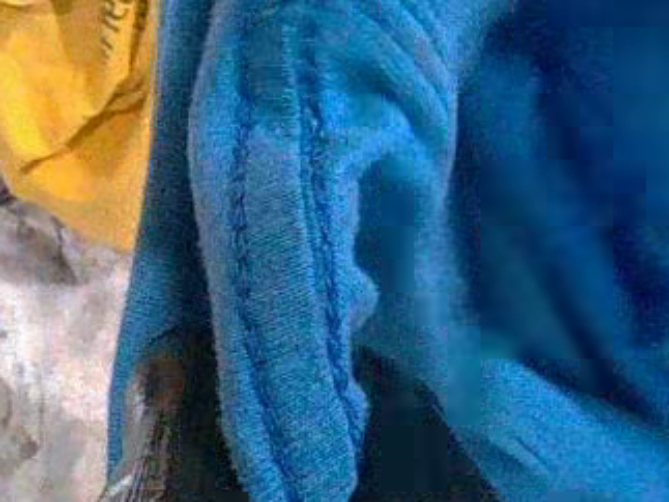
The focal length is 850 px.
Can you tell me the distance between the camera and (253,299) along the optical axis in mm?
66

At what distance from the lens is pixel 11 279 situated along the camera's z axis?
107.8 cm

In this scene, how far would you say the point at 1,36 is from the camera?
0.666 meters

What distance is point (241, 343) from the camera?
0.215 ft

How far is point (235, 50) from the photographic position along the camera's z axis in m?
0.074

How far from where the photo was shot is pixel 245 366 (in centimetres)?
6.5

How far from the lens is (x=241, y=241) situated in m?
0.067

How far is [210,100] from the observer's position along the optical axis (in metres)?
0.072

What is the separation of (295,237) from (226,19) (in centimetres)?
2.3

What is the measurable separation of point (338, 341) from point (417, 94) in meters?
0.029

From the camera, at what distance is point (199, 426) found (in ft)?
0.211

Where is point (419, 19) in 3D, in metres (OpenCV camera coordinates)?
(0.008, -0.022, 0.086)

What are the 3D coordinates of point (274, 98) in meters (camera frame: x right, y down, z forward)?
(-0.005, -0.012, 0.070)

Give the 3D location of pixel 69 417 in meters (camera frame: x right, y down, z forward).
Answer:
(-0.304, 0.190, 0.919)
